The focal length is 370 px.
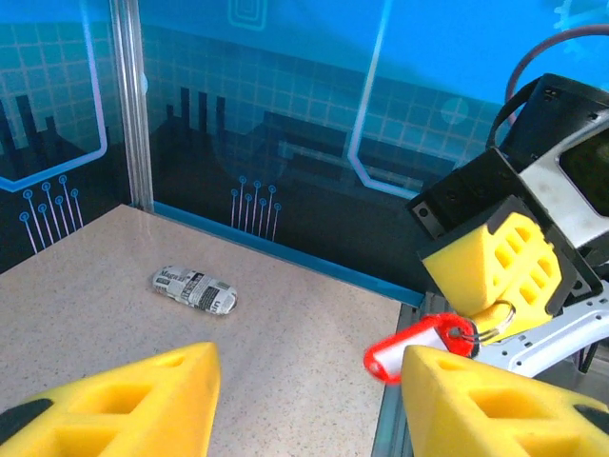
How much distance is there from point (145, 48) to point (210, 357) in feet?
2.758

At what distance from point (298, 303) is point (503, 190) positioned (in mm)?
557

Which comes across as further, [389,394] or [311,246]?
[311,246]

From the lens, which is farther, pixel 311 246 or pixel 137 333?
pixel 311 246

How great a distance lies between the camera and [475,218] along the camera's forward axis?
180 millimetres

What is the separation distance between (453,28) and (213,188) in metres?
0.583

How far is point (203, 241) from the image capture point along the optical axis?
0.834 m

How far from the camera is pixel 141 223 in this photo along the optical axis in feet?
2.810

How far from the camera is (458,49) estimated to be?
22.57 inches

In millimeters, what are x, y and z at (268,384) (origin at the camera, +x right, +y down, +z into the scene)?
(-55, 239, 566)

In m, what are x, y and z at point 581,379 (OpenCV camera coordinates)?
(0.502, 0.274, 0.663)

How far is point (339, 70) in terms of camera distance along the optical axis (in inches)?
25.59

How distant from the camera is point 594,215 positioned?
19.3 cm

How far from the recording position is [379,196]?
740mm

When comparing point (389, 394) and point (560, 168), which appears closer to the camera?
point (560, 168)

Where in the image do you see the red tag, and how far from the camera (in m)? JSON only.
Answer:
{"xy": [388, 358], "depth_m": 0.156}

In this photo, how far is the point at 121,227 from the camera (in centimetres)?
83.2

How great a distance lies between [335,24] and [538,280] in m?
0.580
